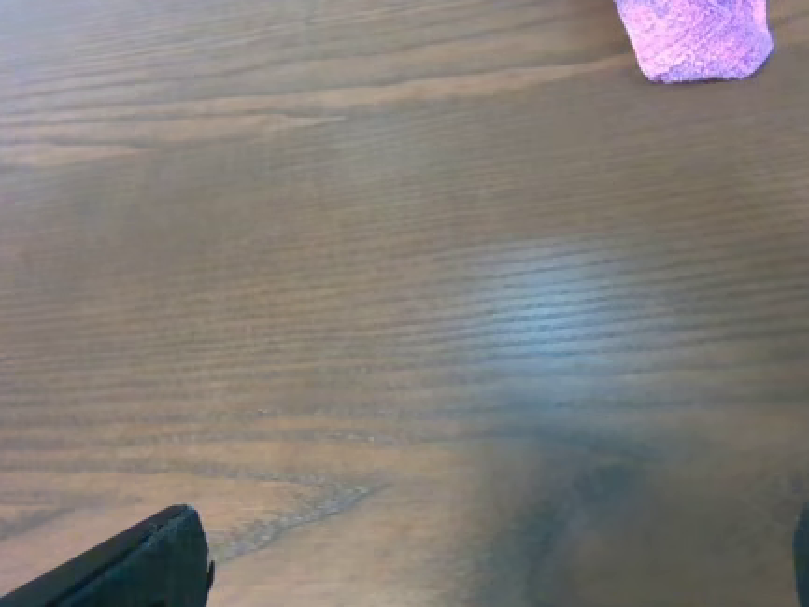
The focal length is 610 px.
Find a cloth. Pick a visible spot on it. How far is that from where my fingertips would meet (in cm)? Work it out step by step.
Where the fingertips would meet: at (486, 550), depth: about 9.5 cm
Cloth: at (699, 34), depth: about 25.0 cm
Forward = object depth - fingertip depth = 25.0 - 9.5 = 15.5 cm
Right of the fingertips: about 8.8 cm
Down from the fingertips: about -15.7 cm
Straight-line distance = sqrt(forward^2 + right^2 + down^2) = sqrt(15.5^2 + 8.8^2 + (-15.7)^2) = 23.8 cm
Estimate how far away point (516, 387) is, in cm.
20.6
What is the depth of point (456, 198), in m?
0.25
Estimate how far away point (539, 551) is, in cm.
17.9
